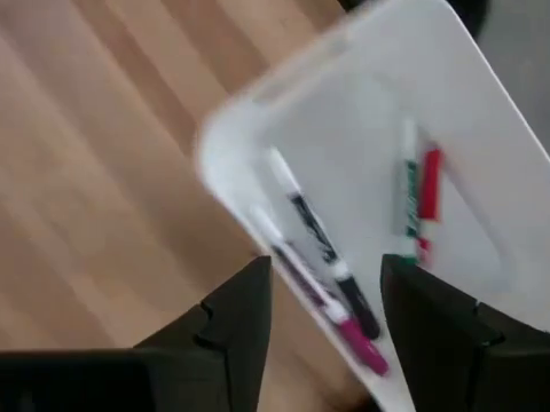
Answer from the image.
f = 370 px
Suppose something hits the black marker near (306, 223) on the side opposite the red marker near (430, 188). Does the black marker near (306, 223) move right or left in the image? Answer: Right
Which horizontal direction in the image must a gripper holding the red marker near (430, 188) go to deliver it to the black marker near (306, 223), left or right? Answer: Left
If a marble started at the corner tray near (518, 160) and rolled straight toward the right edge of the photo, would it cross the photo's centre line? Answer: No
